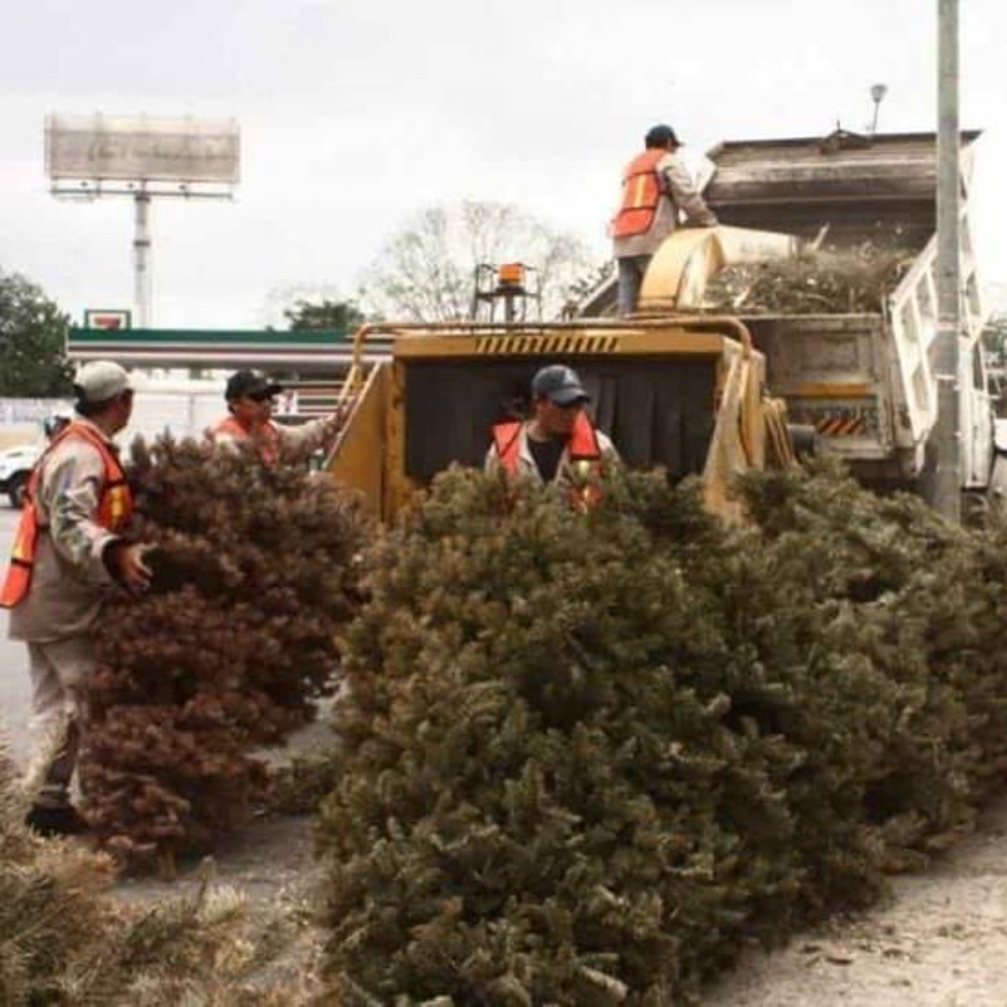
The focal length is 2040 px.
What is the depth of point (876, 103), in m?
15.852
